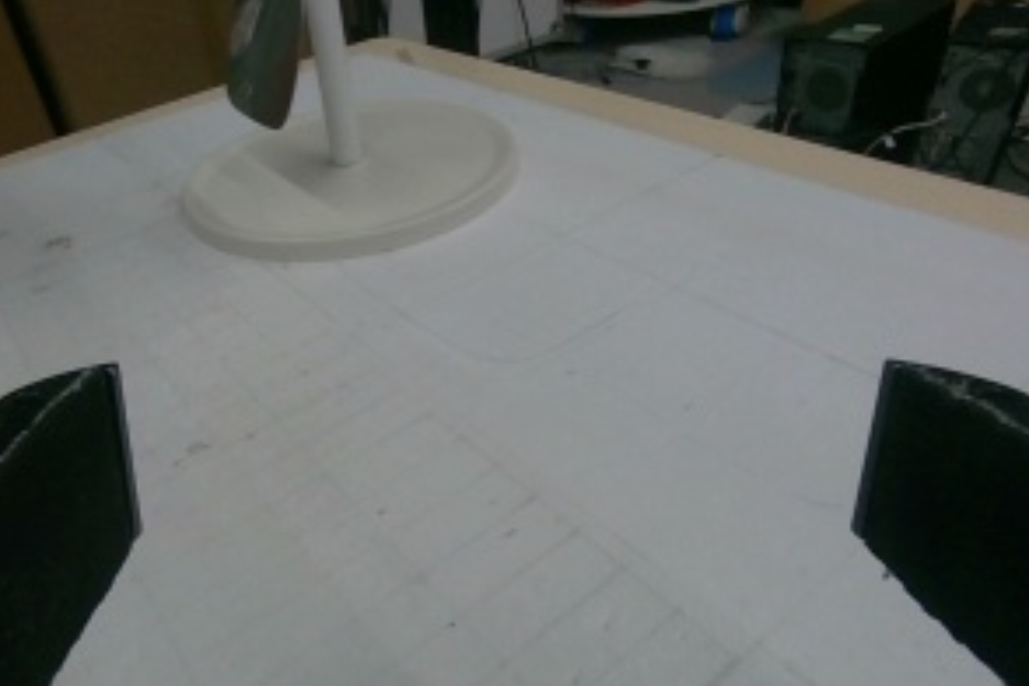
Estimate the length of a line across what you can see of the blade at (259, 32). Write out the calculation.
Actual size ≈ 3.3 cm
Edges: (236, 30), (299, 37)
Size in pixels = √((299 − 236)² + (37 − 30)²) = 63 px
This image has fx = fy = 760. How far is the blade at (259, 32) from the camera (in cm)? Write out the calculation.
Distance from the camera = focal length × actual size ÷ size in pixels = 760 × 3.3 ÷ 63 = 39.8 cm
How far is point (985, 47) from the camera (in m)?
1.38
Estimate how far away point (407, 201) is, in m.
0.42
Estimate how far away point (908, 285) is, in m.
0.32
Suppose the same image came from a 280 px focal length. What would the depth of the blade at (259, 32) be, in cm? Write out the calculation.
Distance from the camera = focal length × actual size ÷ size in pixels = 280 × 3.3 ÷ 63 = 14.7 cm
